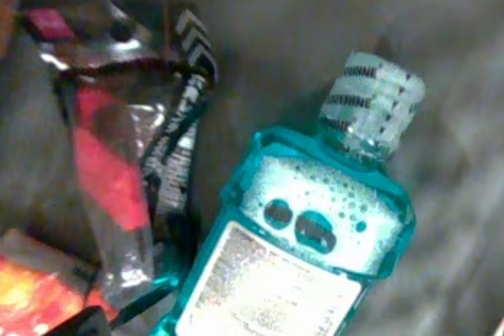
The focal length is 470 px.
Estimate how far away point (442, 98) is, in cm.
19.8
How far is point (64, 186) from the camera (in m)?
0.22
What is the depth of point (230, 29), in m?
0.20
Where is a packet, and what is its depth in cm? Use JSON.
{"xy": [124, 50], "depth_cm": 17.7}
